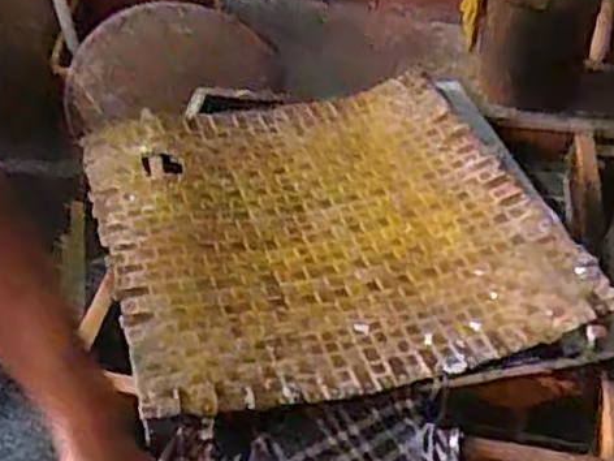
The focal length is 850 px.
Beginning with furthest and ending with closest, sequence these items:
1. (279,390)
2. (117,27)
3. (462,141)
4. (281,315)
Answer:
(117,27), (462,141), (281,315), (279,390)

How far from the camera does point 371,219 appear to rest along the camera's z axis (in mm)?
1035

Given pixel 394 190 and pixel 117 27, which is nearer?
pixel 394 190

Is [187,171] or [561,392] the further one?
[187,171]

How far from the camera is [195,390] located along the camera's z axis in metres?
0.81

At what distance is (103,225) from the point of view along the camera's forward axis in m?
0.98

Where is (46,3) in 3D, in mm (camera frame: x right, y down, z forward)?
(-581, -507, 1858)

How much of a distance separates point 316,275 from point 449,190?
0.732 feet

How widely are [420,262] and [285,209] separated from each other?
0.17m

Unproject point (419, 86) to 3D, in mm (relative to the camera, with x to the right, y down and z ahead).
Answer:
(157, -202, 1214)

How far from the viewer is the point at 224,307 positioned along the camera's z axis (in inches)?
35.49

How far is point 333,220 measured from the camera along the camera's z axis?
1.03 m

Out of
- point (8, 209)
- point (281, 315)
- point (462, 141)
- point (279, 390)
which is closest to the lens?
point (279, 390)

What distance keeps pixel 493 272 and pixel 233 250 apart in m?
0.29

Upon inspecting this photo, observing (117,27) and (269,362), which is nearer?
(269,362)

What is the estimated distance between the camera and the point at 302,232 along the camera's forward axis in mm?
1011

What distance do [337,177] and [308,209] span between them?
2.71 inches

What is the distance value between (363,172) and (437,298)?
0.725 feet

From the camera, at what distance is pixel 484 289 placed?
3.126ft

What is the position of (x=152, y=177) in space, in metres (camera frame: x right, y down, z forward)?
(-0.189, -0.065, 1.038)

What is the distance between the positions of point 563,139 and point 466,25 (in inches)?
58.57

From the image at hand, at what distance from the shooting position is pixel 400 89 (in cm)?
121.8

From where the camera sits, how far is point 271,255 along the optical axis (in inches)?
38.46
